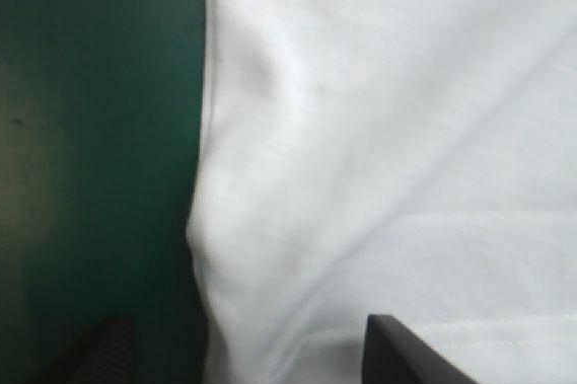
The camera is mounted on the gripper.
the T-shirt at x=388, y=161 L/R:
right
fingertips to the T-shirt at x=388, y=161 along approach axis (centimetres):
1.4
